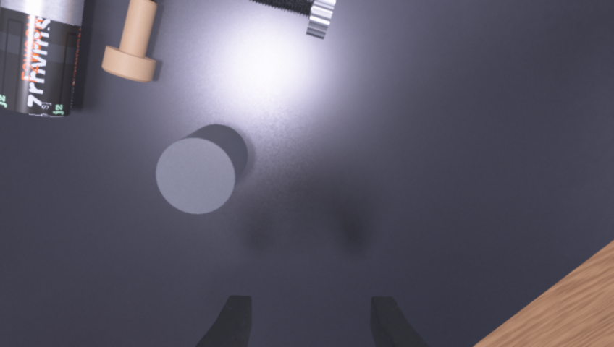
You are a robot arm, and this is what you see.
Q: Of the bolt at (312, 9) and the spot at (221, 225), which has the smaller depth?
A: The bolt at (312, 9).
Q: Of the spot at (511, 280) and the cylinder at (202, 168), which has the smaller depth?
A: The cylinder at (202, 168).
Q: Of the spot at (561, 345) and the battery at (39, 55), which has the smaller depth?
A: The battery at (39, 55).
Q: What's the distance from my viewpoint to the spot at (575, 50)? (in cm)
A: 18.0cm.
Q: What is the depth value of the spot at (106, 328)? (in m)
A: 0.204m.
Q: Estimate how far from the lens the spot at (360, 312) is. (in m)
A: 0.207m.
